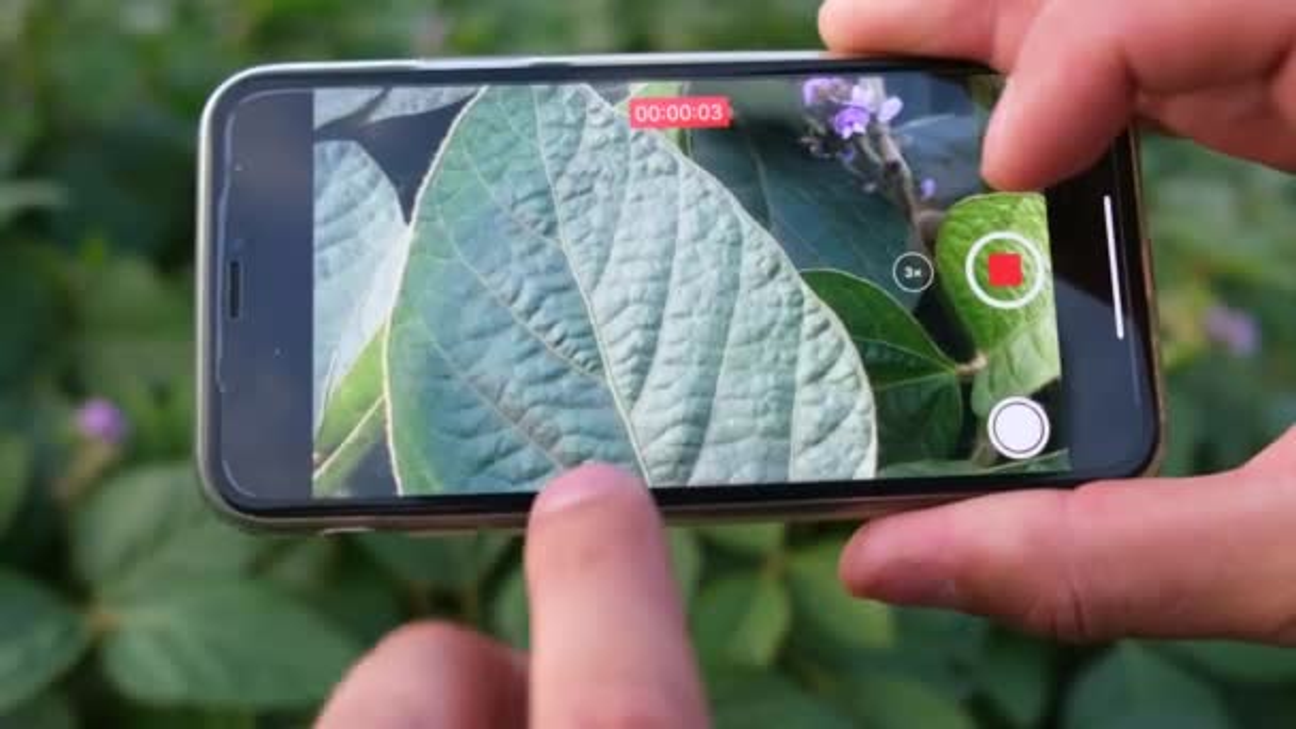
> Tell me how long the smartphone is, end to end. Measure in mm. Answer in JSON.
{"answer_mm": 144}
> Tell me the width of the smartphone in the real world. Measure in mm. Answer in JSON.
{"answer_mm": 69}
